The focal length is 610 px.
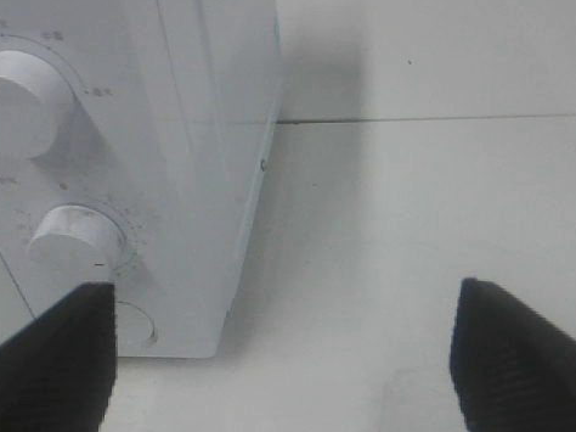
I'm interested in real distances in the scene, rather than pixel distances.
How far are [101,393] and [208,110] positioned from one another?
0.707 ft

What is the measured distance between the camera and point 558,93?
53.9cm

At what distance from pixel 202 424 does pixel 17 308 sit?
0.373ft

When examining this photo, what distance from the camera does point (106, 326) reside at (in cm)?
11.5

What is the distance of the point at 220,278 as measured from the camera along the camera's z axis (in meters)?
0.340

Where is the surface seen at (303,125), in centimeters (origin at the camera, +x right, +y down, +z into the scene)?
(1.4, -8.1, 53.9)

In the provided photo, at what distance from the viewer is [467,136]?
1.654 feet

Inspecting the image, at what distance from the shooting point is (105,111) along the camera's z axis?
23.3 centimetres

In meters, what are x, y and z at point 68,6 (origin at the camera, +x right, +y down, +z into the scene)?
(-0.076, -0.072, 0.206)

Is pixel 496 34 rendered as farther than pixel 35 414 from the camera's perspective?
Yes

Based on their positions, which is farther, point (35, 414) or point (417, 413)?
point (417, 413)

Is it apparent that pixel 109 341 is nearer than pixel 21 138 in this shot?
Yes

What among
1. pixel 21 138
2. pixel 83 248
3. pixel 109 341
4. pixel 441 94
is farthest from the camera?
pixel 441 94

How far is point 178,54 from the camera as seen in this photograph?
26.1 cm

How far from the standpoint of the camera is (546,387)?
8.8cm

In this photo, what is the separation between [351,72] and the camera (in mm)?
601

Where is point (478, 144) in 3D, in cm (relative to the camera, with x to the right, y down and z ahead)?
(15.6, -5.9, 49.6)

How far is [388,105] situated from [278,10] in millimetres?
259

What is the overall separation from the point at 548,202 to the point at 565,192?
1.8 centimetres

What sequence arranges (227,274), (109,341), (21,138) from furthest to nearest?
(227,274) → (21,138) → (109,341)

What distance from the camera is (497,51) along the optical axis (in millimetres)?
605

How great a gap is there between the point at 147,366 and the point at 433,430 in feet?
0.527

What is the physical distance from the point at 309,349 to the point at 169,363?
8.1 cm
